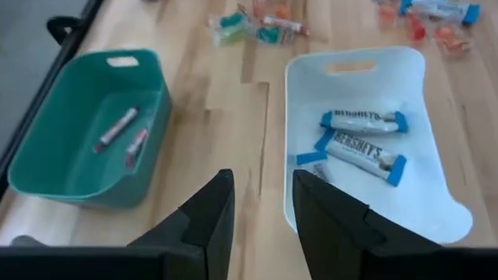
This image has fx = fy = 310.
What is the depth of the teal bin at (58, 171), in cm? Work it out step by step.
Physical span ~ 15.7 cm
Edge pixels: (40, 108), (160, 144)
Span in the image = sqrt((160 - 40)**2 + (144 - 108)**2) = 125 px
Distance = focal length * physical span / span in the image = 310 * 15.7 / 125 = 38.9 cm
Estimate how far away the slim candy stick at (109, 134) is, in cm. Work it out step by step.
Physical span ~ 8.3 cm
Edge pixels: (94, 150), (137, 107)
Span in the image = sqrt((137 - 94)**2 + (150 - 107)**2) = 61 px
Distance = focal length * physical span / span in the image = 310 * 8.3 / 61 = 42.2 cm
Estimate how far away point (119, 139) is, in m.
0.430
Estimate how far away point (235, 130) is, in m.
0.403
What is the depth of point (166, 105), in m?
0.417
